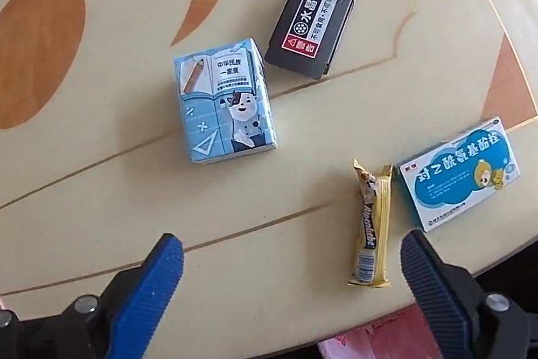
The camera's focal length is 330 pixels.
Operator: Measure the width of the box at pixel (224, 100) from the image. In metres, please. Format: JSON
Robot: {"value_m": 0.066}
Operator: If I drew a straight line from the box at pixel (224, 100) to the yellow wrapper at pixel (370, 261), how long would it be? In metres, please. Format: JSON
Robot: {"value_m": 0.166}
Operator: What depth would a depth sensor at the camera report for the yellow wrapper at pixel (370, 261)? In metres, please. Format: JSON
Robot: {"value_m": 0.245}
